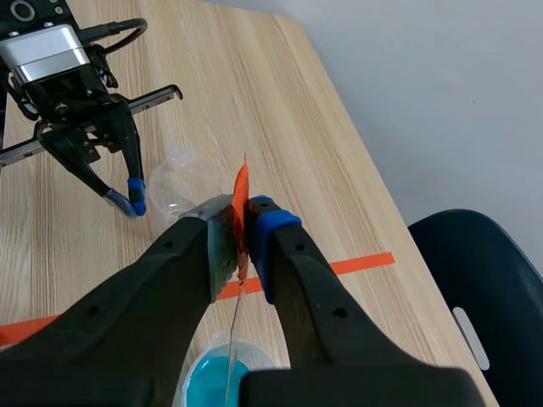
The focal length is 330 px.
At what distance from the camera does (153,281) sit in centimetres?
7.4

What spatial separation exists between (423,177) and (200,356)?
96.1 centimetres

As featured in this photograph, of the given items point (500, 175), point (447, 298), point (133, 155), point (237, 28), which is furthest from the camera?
point (500, 175)

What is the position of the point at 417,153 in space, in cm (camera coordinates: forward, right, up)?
(104.0, 44.1, 15.3)

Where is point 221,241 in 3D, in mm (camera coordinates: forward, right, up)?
(112, -19, -13)

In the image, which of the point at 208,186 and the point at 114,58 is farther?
the point at 114,58

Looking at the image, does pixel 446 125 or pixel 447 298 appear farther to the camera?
pixel 446 125

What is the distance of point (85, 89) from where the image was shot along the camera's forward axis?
25.3 cm

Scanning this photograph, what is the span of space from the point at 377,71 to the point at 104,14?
654 mm

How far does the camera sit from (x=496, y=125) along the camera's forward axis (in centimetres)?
89.2

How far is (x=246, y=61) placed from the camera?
2.275 ft

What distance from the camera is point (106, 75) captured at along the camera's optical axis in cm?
29.4

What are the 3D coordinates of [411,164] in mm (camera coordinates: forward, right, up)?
(1078, 438, 123)

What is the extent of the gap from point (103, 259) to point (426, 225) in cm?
55.5

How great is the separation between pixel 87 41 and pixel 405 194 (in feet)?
3.709

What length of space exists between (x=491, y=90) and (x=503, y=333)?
23.69 inches

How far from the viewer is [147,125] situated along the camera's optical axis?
1.723 ft

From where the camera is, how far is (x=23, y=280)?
0.361m

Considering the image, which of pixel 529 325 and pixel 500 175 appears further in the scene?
pixel 500 175

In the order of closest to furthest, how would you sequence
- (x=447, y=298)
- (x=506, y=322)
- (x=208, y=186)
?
(x=208, y=186)
(x=506, y=322)
(x=447, y=298)

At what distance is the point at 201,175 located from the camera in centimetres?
48.8

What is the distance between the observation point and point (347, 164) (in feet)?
2.087

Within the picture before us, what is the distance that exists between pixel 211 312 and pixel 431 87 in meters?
0.810
